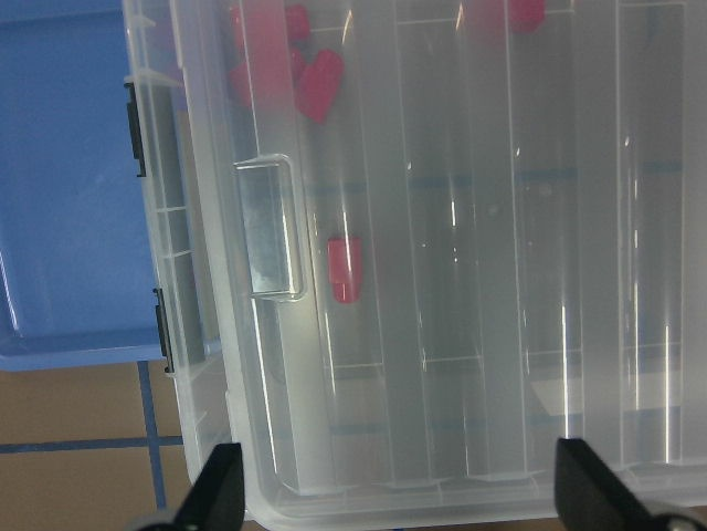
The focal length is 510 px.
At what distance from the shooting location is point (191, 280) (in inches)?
12.40

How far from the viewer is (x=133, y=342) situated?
0.47m

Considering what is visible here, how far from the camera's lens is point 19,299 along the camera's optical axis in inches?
18.94

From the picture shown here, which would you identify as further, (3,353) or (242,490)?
(3,353)

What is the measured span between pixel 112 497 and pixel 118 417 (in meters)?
0.09

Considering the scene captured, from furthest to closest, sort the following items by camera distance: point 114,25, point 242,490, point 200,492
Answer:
point 114,25 > point 242,490 > point 200,492

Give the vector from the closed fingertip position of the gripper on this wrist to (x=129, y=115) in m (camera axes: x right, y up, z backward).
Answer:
(-0.142, 0.144, -0.132)

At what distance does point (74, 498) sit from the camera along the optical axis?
520 mm

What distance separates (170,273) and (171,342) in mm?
42

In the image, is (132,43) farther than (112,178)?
No

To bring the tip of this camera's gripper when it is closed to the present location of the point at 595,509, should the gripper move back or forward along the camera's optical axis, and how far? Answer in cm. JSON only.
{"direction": "back", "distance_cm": 4.0}

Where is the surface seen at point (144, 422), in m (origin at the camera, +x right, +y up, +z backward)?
(-0.209, -0.152, -0.505)

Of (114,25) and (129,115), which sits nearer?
(129,115)

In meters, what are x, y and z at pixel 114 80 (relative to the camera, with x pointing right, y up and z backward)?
(-0.211, 0.164, -0.447)

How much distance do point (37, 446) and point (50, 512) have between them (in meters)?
0.07

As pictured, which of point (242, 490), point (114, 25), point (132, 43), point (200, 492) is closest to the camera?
point (200, 492)

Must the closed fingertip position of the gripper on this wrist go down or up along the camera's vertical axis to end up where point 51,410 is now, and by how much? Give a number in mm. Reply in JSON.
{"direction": "down", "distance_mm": 84}

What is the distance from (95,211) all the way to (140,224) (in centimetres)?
4.2

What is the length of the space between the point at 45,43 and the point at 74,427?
35.8cm

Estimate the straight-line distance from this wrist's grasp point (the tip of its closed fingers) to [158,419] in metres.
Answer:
0.41

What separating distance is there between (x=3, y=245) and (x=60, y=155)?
10.1 cm

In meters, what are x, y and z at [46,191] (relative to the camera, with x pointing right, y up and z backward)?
(-0.281, 0.069, -0.464)

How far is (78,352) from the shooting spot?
47.2cm

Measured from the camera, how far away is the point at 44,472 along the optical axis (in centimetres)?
51.5

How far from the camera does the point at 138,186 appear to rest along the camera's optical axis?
462 millimetres

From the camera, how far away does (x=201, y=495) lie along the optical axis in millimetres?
117

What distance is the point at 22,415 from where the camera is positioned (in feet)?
1.65
